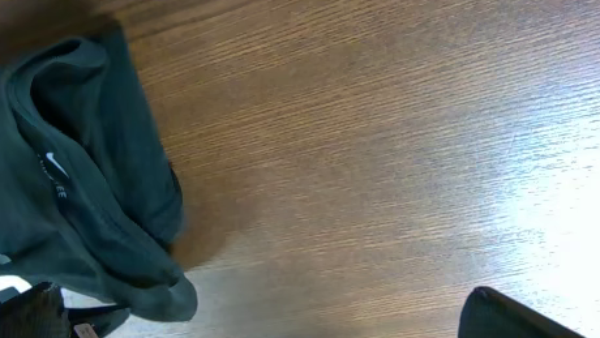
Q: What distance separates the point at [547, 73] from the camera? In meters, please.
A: Somewhere near 0.250 m.
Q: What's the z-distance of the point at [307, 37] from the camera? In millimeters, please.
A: About 259 mm from the camera.
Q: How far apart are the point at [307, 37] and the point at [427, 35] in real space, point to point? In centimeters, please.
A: Somewhere around 7.0 cm.
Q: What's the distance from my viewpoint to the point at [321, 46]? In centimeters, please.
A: Maybe 26.0 cm.
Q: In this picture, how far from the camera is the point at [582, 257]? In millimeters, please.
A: 289 mm, roughly.
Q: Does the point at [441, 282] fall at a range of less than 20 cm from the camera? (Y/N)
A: N.
